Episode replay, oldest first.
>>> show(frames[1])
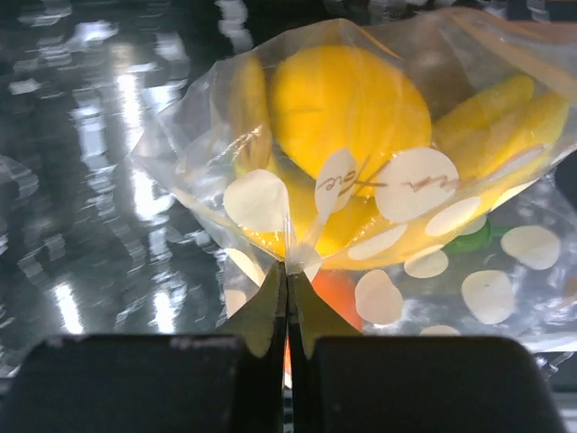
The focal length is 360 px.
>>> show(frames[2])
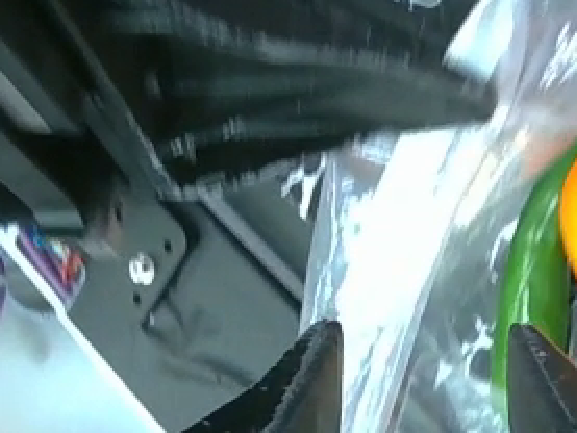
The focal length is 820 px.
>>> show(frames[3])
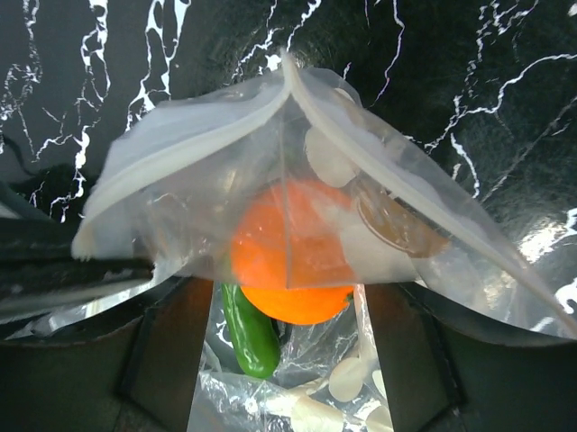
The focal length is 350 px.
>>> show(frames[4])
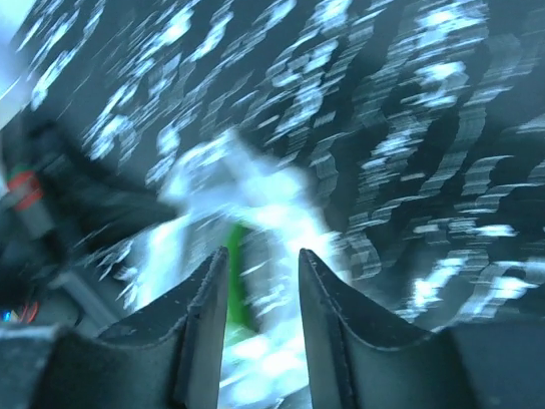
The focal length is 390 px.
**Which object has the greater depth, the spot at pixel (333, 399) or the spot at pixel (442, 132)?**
The spot at pixel (442, 132).

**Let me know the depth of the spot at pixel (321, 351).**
Approximately 3.3 inches.

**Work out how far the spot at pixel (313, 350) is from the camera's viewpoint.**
Roughly 4.0 inches from the viewpoint.

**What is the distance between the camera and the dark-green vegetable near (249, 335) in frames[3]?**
Depth: 9.0 inches.

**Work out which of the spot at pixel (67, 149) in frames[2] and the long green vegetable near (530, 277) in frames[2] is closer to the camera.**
The spot at pixel (67, 149) in frames[2] sits closer.

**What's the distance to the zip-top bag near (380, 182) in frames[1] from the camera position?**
Its depth is about 5.9 inches.

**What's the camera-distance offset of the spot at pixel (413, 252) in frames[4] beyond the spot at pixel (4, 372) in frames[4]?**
Something like 12.7 inches.

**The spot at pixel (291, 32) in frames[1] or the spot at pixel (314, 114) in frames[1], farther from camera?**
The spot at pixel (291, 32) in frames[1] is the more distant one.

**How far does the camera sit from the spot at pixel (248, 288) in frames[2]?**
I'd say 17.2 inches.

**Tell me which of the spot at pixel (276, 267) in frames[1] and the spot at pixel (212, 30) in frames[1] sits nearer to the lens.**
The spot at pixel (276, 267) in frames[1].

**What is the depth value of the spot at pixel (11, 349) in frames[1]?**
Somewhere near 12.6 inches.

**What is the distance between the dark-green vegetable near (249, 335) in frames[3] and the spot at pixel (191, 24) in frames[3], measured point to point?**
That's roughly 7.7 inches.

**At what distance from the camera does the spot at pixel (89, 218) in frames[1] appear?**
About 10.1 inches.

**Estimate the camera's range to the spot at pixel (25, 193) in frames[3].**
Roughly 11.3 inches.

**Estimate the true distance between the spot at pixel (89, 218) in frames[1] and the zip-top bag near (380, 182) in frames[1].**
Just about 8.3 inches.

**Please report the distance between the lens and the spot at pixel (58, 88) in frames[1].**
That's 8.5 inches.

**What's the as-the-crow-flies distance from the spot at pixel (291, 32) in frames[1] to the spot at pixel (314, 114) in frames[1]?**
About 2.8 inches apart.

